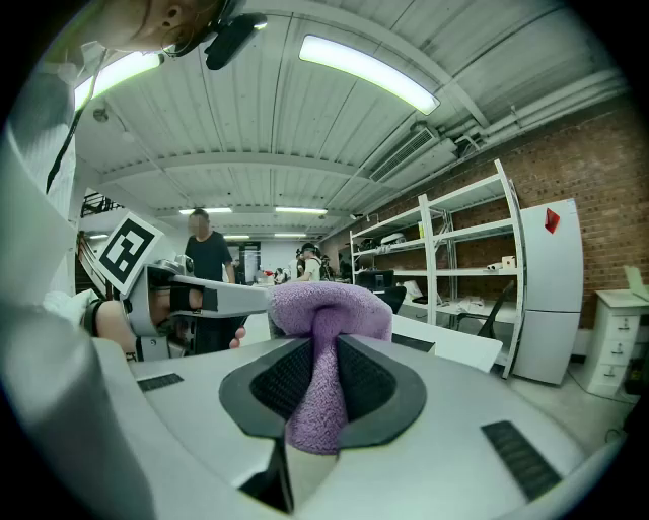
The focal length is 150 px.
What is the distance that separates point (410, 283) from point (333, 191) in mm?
2608

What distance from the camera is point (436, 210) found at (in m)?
1.879

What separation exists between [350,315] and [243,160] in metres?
2.611

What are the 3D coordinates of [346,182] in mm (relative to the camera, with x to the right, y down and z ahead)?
(409, -1579, 2980)

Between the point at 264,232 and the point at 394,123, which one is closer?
the point at 394,123

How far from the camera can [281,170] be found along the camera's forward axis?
2511mm

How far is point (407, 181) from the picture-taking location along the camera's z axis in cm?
234.5

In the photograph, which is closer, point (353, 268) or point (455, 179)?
point (455, 179)

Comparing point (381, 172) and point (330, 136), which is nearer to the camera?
point (330, 136)

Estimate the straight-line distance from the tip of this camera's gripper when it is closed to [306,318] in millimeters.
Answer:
13

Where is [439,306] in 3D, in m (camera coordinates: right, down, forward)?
(1.357, 0.580, 1.547)

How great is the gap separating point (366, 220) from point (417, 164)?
7.435ft

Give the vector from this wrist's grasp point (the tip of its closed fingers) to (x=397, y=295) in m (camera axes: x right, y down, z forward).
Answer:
(0.584, 0.251, 1.064)

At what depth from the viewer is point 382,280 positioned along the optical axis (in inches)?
43.32

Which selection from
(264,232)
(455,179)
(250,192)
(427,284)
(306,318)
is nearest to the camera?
(306,318)

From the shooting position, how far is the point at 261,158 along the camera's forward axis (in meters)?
1.958

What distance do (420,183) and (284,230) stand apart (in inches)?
166.96

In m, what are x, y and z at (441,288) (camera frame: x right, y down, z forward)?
(1.833, 0.494, 2.075)

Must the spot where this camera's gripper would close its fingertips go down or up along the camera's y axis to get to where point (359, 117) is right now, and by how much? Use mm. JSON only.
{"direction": "up", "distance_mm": 1780}

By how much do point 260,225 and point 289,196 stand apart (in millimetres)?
2174

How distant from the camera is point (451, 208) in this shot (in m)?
1.751

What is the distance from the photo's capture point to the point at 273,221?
4.952 metres

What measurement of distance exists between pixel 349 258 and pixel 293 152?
10.219 ft

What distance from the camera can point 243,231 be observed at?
4863mm

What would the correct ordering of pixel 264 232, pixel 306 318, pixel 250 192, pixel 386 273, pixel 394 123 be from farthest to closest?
pixel 264 232
pixel 250 192
pixel 394 123
pixel 386 273
pixel 306 318

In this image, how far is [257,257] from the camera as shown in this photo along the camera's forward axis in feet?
17.619

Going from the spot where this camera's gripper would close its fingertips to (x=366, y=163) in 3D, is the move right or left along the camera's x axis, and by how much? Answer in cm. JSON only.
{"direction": "right", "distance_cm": 60.7}
